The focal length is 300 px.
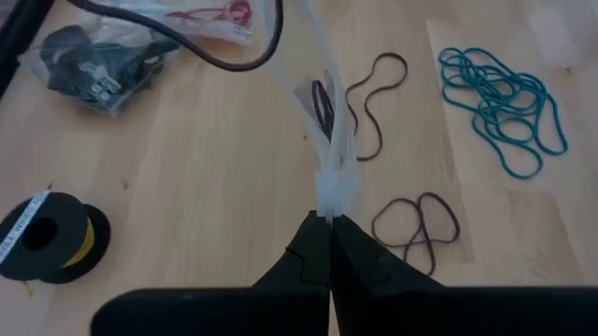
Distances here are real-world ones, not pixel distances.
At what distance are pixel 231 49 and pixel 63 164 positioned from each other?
20.8 cm

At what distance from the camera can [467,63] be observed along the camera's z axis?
0.34 m

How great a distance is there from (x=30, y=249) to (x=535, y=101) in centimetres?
47.8

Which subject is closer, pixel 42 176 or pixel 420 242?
pixel 420 242

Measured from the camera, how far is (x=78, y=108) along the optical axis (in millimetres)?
314

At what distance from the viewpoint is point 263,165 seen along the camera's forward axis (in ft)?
0.94

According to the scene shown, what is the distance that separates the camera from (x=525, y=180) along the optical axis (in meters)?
0.28

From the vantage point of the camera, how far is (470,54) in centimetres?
34.5

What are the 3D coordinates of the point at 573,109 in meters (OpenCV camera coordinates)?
(0.286, -0.064, 0.314)

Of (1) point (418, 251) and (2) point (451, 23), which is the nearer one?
(1) point (418, 251)

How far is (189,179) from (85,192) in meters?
0.10

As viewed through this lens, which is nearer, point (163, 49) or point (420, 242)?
point (420, 242)

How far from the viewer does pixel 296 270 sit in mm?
64

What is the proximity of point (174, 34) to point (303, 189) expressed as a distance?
226 mm

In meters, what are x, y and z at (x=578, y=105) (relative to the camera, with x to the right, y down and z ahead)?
(0.294, -0.069, 0.316)

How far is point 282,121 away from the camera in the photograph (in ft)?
1.01

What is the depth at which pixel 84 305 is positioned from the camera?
0.775ft
